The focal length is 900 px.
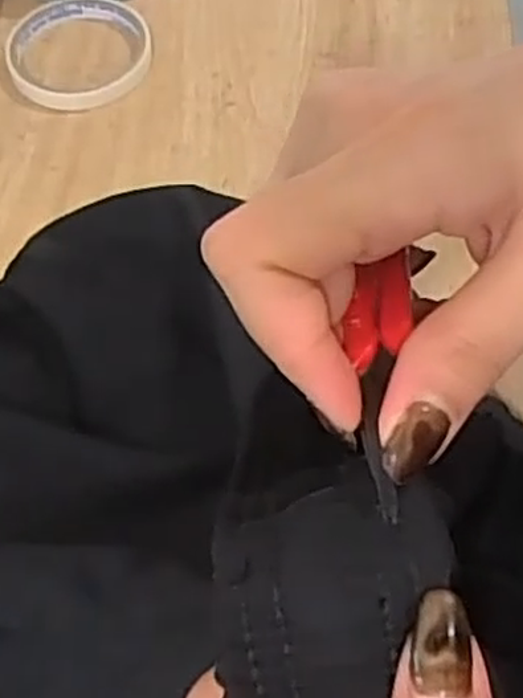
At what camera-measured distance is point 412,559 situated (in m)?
0.17

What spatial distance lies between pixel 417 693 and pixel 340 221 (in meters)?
0.09

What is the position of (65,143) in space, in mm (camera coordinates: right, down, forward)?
(-114, -119, 511)

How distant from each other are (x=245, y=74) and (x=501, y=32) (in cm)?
16.6

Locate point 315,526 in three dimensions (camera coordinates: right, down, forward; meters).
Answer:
(0.011, 0.034, 0.181)

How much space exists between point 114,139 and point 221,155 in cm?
6.4

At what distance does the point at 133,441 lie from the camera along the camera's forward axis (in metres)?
0.39

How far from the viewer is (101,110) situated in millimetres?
523

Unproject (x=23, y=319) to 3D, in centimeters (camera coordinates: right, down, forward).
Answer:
(-11.0, -1.4, 41.3)

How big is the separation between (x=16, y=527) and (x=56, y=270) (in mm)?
117

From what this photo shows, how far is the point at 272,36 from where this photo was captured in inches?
21.81

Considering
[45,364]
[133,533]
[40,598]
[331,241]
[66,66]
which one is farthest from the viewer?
[66,66]

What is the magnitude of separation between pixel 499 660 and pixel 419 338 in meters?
0.23

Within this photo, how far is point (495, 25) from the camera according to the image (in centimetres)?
55.7

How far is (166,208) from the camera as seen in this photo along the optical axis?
0.44 metres

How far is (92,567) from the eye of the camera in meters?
0.27

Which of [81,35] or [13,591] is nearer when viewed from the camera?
[13,591]

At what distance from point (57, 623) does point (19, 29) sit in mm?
406

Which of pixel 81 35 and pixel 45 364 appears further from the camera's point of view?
pixel 81 35

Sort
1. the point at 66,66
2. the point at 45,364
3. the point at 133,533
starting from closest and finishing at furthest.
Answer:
the point at 133,533 → the point at 45,364 → the point at 66,66

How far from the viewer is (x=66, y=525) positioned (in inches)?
14.43

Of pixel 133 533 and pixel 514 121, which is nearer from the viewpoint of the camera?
pixel 514 121

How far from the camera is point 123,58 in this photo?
0.54 metres
